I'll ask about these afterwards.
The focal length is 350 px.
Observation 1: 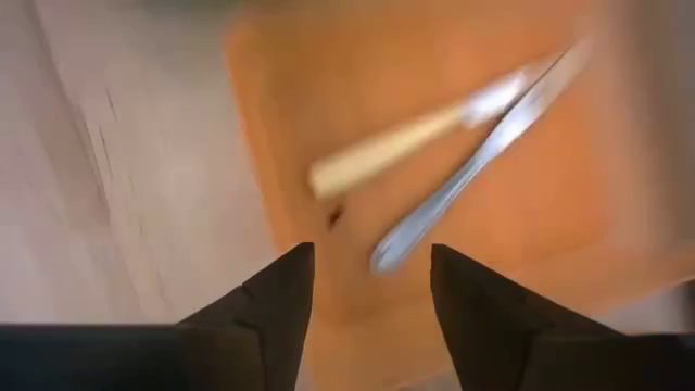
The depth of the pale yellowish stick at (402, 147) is 0.224 m.
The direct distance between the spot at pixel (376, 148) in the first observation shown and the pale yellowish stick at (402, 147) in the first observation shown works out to 0.017 m.
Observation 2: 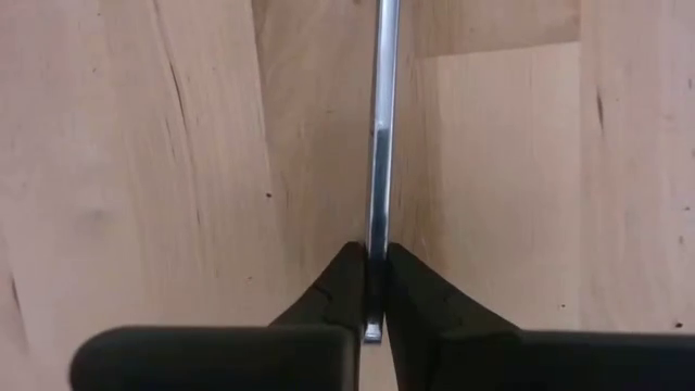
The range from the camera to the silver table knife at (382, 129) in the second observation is 0.091 m.
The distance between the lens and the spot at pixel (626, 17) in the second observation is 0.086 m.
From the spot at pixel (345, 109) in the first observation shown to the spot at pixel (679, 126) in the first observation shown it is 0.240 m.
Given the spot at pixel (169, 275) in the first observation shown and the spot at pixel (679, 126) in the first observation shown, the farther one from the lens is the spot at pixel (679, 126) in the first observation shown.
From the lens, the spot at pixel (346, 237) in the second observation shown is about 0.096 m away.
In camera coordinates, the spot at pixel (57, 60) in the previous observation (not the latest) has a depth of 0.191 m.
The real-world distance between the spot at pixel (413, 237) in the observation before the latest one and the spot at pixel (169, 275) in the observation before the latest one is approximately 0.148 m.
